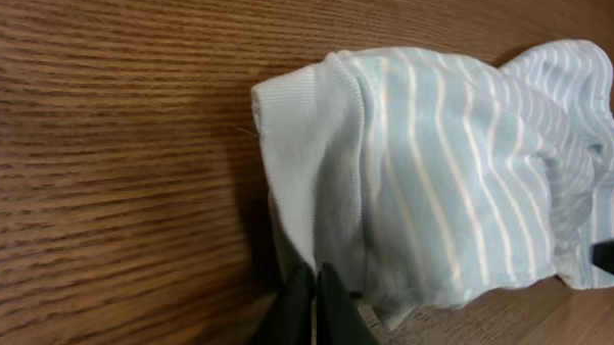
Which direction and how far sideways to align the fingertips with the pale striped garment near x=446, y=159?
My estimate is 0.041 meters right.
What's the vertical misalignment between the gripper heading and the pale striped garment, seen in the wrist cam?
Should be 0.027 meters up.
How much more must the gripper move forward for its fingers to be level with the pale striped garment?
The pale striped garment is 0.022 meters ahead.
